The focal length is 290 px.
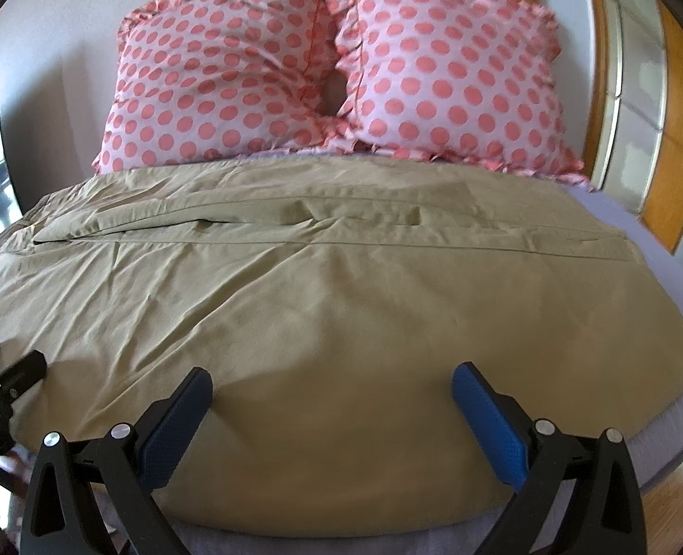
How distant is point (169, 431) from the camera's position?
0.227ft

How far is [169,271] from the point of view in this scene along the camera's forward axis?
17.9cm

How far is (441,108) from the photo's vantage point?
1.124 feet

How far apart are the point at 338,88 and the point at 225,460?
1.939 feet

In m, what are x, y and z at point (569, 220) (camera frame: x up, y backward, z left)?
(0.068, -0.255, -0.264)

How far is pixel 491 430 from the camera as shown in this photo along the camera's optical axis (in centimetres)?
7.4

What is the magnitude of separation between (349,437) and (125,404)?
0.346 feet

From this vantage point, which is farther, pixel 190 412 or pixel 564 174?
pixel 564 174

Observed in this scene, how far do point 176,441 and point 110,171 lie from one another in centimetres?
52.8

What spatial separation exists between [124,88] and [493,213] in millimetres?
655

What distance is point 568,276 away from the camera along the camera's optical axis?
175 mm

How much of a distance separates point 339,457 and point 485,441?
2.06 inches

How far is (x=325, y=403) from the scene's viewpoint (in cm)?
11.0

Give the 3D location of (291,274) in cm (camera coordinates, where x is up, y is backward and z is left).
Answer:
(0.2, -17.5, 3.1)

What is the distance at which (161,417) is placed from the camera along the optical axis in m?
0.069

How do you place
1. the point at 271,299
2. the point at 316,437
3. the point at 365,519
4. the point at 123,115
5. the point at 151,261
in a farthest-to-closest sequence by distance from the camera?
the point at 123,115 > the point at 151,261 > the point at 271,299 > the point at 316,437 > the point at 365,519

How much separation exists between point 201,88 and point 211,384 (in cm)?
47.5

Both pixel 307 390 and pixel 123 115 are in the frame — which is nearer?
pixel 307 390

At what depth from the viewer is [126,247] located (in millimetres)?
207

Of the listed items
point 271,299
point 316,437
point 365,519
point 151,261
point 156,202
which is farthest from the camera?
point 156,202

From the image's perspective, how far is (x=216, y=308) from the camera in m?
0.152

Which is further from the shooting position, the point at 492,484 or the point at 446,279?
the point at 446,279

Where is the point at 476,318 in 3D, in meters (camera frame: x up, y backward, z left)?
(-0.022, -0.145, -0.073)
